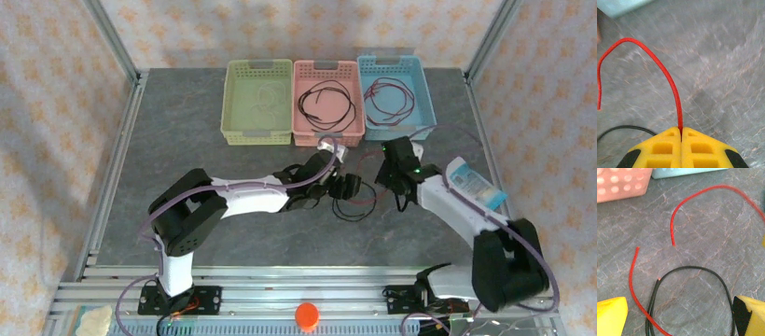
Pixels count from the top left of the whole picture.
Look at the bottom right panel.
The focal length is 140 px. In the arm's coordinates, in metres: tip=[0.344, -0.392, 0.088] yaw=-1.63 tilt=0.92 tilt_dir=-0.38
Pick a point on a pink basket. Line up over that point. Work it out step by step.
Pink basket: pixel (605, 185)
Where the gripper would land: (655, 306)
Offset right in the image ≈ -0.071 m
Offset up in the image ≈ 0.120 m
Image right, in the arm's axes = (cos(yaw), sin(yaw)) = (cos(-1.63), sin(-1.63)) = (-0.059, -0.998)
Image up, in the arm's axes = (-sin(yaw), cos(yaw)) = (0.998, -0.059)
Move = offset right × image right + offset up × image up = -0.071 × (-0.059, -0.998) + 0.120 × (0.998, -0.059) = (0.124, 0.064) m
Goal = tip + move = (0.344, -0.392) + (0.124, 0.064) = (0.468, -0.328) m
Length of the move = √(0.124² + 0.064²) = 0.140 m
Lined up before moving (within 0.02 m)? 0.140 ≥ 0.02, so no
